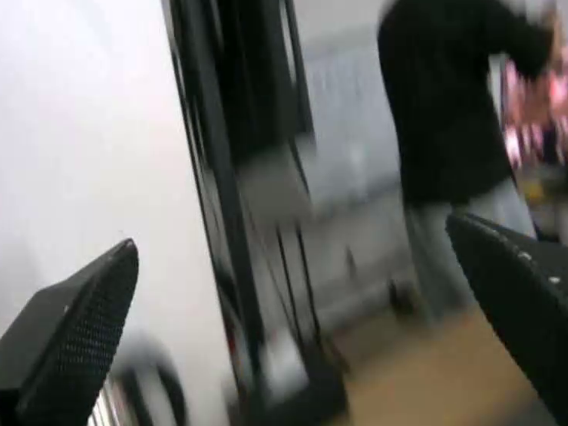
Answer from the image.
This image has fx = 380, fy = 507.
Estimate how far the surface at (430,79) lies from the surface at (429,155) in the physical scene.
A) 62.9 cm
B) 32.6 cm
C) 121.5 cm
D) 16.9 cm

D) 16.9 cm

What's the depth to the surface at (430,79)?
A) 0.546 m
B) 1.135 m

B) 1.135 m

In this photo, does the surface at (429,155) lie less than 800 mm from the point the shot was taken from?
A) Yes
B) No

B) No

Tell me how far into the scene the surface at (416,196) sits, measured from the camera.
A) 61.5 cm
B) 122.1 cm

B) 122.1 cm

